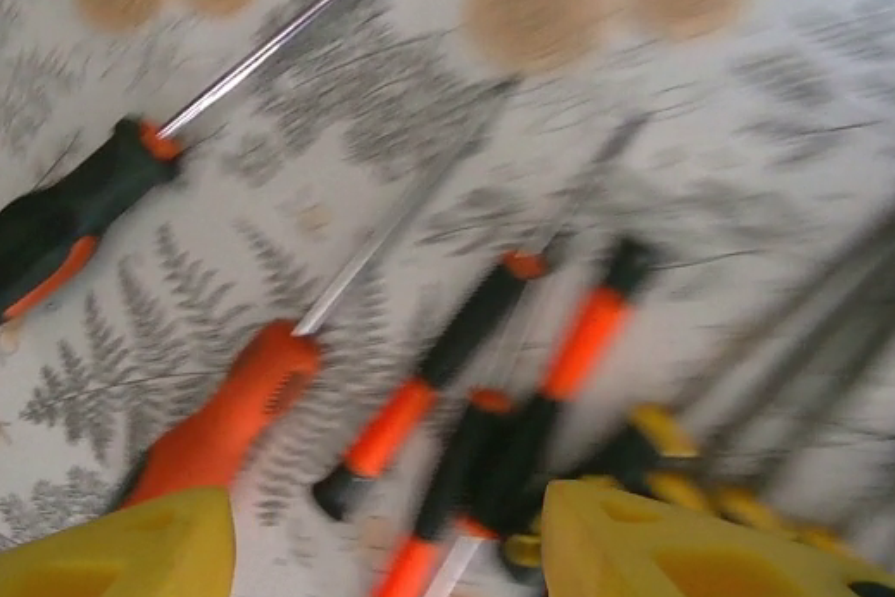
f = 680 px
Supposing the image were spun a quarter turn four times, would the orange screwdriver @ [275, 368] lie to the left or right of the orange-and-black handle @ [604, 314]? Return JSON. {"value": "left"}
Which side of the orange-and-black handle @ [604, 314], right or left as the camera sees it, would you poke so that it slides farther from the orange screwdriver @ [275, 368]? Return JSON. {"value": "left"}
